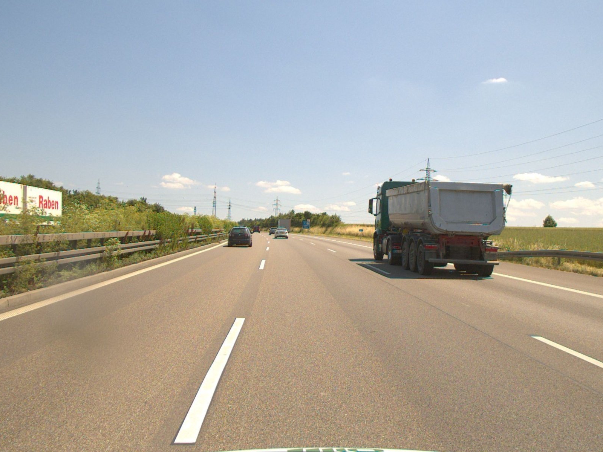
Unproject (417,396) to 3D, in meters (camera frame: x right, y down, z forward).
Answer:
(1.05, 1.48, 5.54)

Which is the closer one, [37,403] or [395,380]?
[37,403]

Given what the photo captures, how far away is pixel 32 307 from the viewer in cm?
1105

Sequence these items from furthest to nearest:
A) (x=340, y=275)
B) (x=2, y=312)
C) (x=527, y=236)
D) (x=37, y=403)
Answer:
(x=527, y=236), (x=340, y=275), (x=2, y=312), (x=37, y=403)

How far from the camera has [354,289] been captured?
49.5 feet

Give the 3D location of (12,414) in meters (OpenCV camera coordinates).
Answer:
(-2.34, 1.46, 4.95)

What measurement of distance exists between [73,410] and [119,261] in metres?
15.2

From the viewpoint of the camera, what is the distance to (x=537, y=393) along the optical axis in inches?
223

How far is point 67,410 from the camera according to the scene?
16.6 feet

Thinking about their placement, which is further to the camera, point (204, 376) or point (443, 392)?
point (204, 376)

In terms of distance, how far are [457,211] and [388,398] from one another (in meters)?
14.1

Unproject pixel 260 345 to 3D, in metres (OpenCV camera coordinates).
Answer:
(-0.52, 1.46, 7.82)

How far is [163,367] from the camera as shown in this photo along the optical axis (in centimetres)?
658

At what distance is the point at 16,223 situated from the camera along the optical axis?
1365 centimetres

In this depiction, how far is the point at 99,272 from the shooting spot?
17114 millimetres

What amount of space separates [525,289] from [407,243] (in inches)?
309

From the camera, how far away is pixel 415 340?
27.4 feet

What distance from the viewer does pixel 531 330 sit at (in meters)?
9.21

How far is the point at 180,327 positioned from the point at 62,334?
64.9 inches

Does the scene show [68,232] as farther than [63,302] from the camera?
Yes

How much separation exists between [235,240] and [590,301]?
106 feet

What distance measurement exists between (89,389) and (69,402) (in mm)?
444

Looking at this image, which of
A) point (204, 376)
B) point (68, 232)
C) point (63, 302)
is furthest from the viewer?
point (68, 232)
